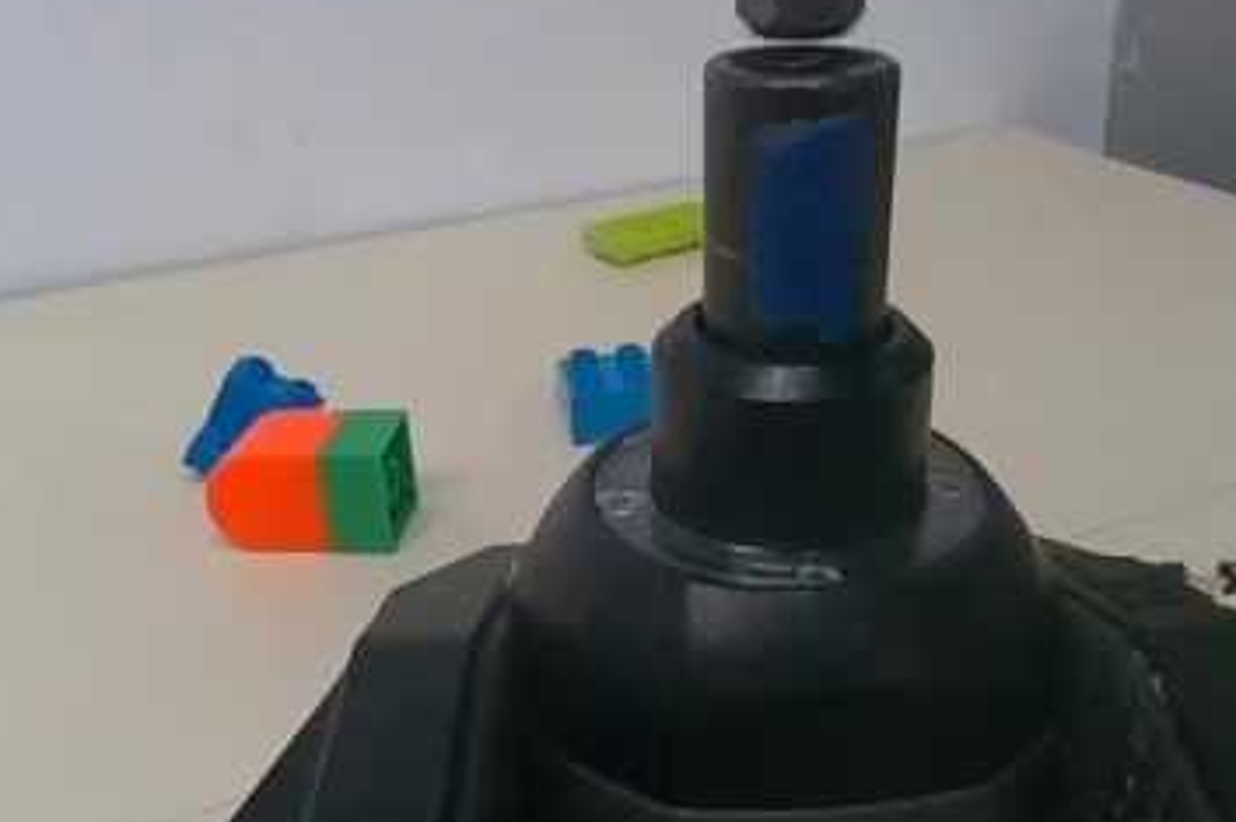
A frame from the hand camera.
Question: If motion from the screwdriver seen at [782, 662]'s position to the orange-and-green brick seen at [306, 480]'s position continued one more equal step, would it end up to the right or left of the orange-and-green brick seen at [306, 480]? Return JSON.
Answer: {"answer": "left"}

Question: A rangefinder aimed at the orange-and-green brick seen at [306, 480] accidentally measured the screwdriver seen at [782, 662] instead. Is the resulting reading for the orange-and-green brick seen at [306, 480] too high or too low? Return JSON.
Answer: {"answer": "too low"}

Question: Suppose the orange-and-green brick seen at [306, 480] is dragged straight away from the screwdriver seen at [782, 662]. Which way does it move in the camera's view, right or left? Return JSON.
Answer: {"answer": "left"}

